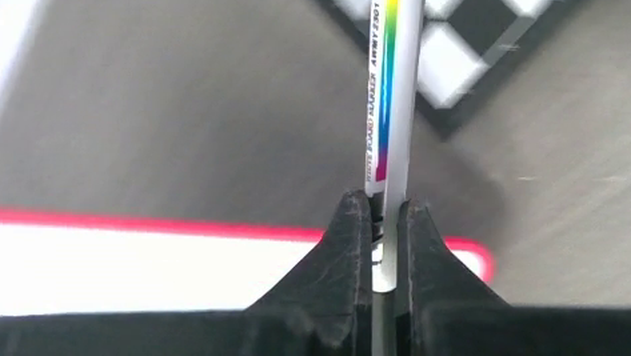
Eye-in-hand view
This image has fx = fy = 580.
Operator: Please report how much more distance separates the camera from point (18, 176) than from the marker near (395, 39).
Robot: Point (18, 176) is farther by 595 millimeters.
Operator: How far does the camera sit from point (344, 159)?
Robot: 409 millimeters from the camera.
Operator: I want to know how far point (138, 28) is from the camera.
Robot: It's 498 millimeters away.
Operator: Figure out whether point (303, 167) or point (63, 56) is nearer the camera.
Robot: The closer one is point (303, 167).
